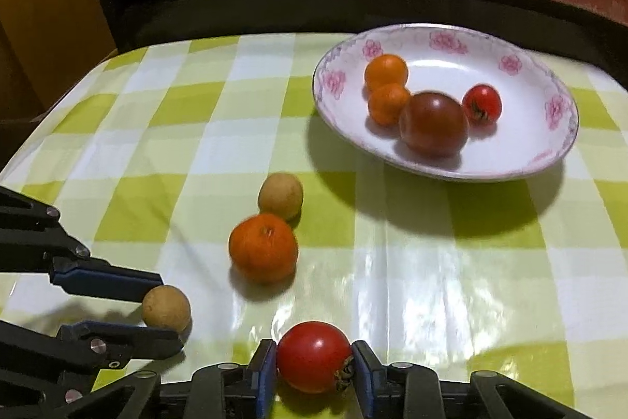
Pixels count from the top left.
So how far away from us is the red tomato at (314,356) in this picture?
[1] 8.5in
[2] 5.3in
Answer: [2]
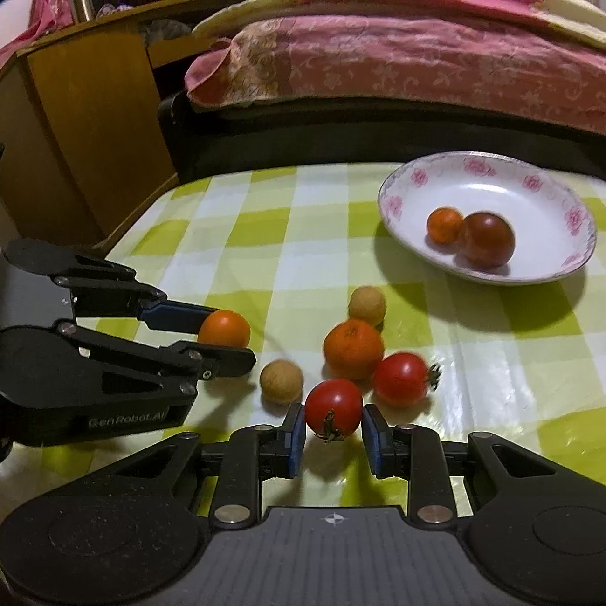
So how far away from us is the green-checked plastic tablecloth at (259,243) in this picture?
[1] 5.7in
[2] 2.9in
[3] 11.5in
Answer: [3]
